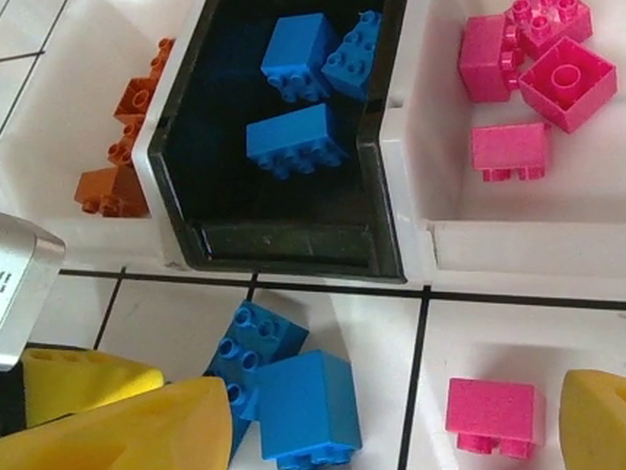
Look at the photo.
In the gripper frame, what's the up/down move from the current aim to the studded pink lego at [491, 54]?
Around 0.009 m up, I think.
Measure the gap from the fingertips to the blue lego at [310, 424].
The gap is 0.154 m.
If the end effector travels 0.1 m straight along where it's pointed, does it stop short of the studded pink lego at [491, 54]?
Yes
what's the side-to-side gap from the fingers to the studded pink lego at [491, 54]
Looks like 0.051 m to the right.
